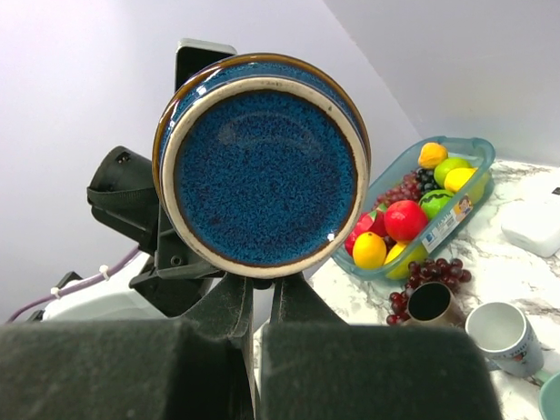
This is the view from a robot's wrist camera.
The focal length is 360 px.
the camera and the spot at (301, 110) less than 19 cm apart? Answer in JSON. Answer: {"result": true}
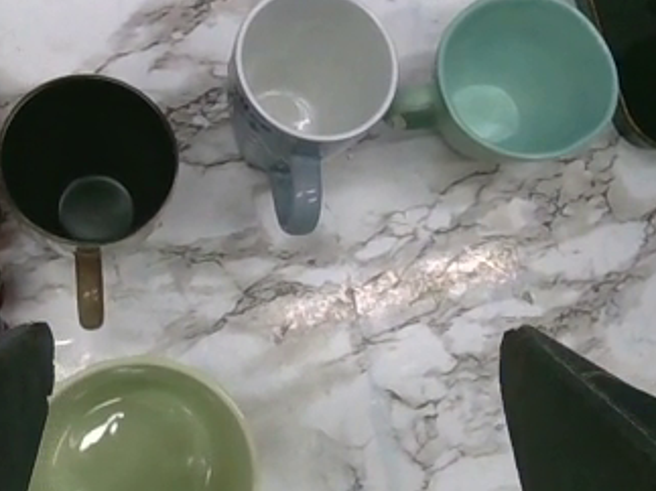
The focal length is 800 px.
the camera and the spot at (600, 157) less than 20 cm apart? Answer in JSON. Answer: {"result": false}
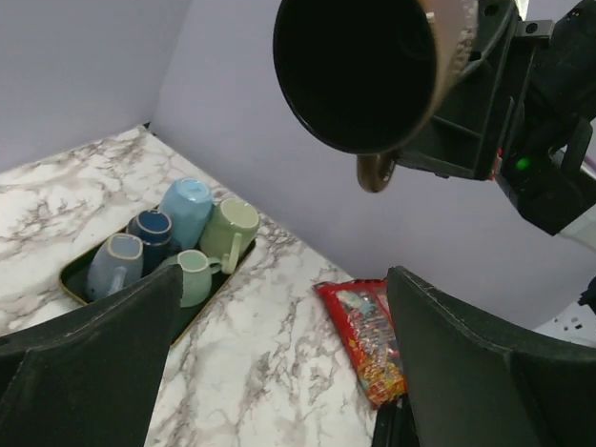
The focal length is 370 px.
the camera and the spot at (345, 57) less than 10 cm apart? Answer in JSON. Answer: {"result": false}
